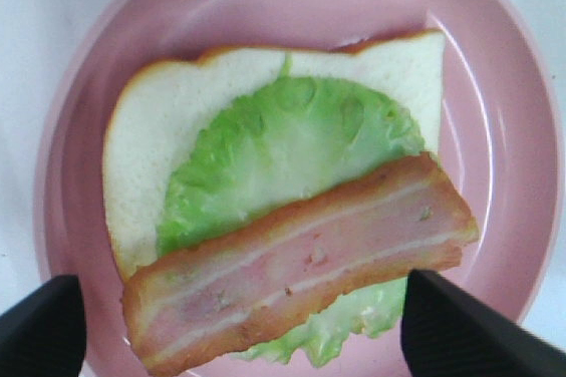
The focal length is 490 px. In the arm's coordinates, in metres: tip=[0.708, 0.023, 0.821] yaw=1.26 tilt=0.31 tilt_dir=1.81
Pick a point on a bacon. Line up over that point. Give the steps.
Bacon: at (219, 297)
Spot straight below the gripper: (197, 236)
Offset right in the picture ~ 0.007 m
Offset up in the picture ~ -0.021 m
Picture right, in the arm's axes = (cos(yaw), sin(yaw)) = (cos(1.26), sin(1.26)) = (0.306, 0.952)
Picture up, in the arm's axes = (-sin(yaw), cos(yaw)) = (-0.952, 0.306)
Move = offset right * picture right + offset up * picture up = 0.007 * (0.306, 0.952) + (-0.021) * (-0.952, 0.306) = (0.022, 0.000) m
New position = tip + move = (0.708, 0.023) + (0.022, 0.000) = (0.730, 0.023) m
Length of the move = sqrt(0.022**2 + 0.000**2) = 0.022 m
Lined up already (within 0.02 m)? 0.022 >= 0.02, so no
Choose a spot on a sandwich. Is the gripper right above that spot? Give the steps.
Sandwich: at (279, 190)
Spot straight below the gripper: (197, 236)
Offset right in the picture ~ 0.031 m
Offset up in the picture ~ 0.016 m
Picture right, in the arm's axes = (cos(yaw), sin(yaw)) = (cos(1.26), sin(1.26)) = (0.306, 0.952)
Picture up, in the arm's axes = (-sin(yaw), cos(yaw)) = (-0.952, 0.306)
Move = offset right * picture right + offset up * picture up = 0.031 * (0.306, 0.952) + 0.016 * (-0.952, 0.306) = (-0.006, 0.034) m
New position = tip + move = (0.708, 0.023) + (-0.006, 0.034) = (0.702, 0.057) m
Length of the move = sqrt((-0.006)**2 + 0.034**2) = 0.035 m
Lined up (within 0.02 m)? 0.035 >= 0.02, so no
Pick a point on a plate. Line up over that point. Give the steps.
Plate: at (186, 8)
Spot straight below the gripper: (197, 236)
Offset right in the picture ~ 0.000 m
Offset up in the picture ~ 0.079 m
Picture right, in the arm's axes = (cos(yaw), sin(yaw)) = (cos(1.26), sin(1.26)) = (0.306, 0.952)
Picture up, in the arm's axes = (-sin(yaw), cos(yaw)) = (-0.952, 0.306)
Move = offset right * picture right + offset up * picture up = 0.000 * (0.306, 0.952) + 0.079 * (-0.952, 0.306) = (-0.075, 0.024) m
New position = tip + move = (0.708, 0.023) + (-0.075, 0.024) = (0.633, 0.047) m
Length of the move = sqrt((-0.075)**2 + 0.024**2) = 0.079 m
Lined up already (within 0.02 m)? 0.079 >= 0.02, so no
